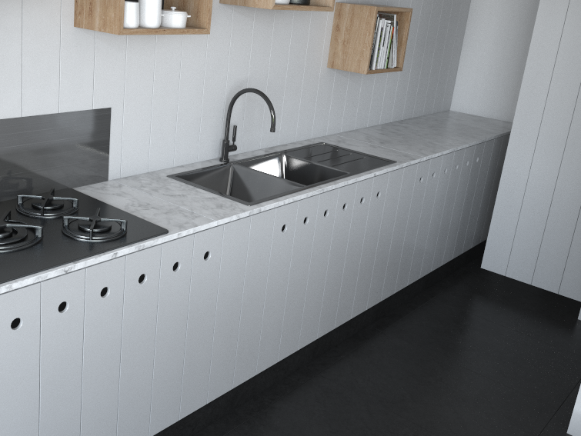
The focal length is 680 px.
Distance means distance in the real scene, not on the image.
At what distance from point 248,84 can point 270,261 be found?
0.94 metres

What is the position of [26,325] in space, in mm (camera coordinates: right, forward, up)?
(-723, 1817, -298)

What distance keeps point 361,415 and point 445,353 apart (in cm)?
78

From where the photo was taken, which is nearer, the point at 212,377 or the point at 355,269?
the point at 212,377

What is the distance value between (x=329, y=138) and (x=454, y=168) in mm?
763

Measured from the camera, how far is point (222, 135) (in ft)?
10.3

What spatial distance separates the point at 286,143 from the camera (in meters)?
3.60

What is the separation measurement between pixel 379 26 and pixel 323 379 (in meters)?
1.80

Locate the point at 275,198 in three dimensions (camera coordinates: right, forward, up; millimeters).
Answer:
(-62, 2689, 79)

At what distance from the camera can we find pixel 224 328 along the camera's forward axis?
261 cm

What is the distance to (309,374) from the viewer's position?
319 centimetres

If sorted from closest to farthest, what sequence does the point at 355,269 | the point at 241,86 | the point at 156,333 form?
the point at 156,333
the point at 241,86
the point at 355,269

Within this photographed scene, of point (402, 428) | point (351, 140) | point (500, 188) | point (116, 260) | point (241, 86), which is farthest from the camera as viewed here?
point (500, 188)

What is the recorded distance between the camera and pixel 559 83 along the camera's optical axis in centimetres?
392

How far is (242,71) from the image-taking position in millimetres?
3131

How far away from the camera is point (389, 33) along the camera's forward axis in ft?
12.1

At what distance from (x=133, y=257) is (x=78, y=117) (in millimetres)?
681

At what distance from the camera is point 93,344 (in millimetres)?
2053

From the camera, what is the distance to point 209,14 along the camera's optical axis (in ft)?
8.21

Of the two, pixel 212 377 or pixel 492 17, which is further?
pixel 492 17

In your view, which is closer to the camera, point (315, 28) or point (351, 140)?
point (315, 28)

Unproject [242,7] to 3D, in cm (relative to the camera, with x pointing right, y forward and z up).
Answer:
(-22, 301, 95)

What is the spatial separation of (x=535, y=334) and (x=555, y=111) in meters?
1.23
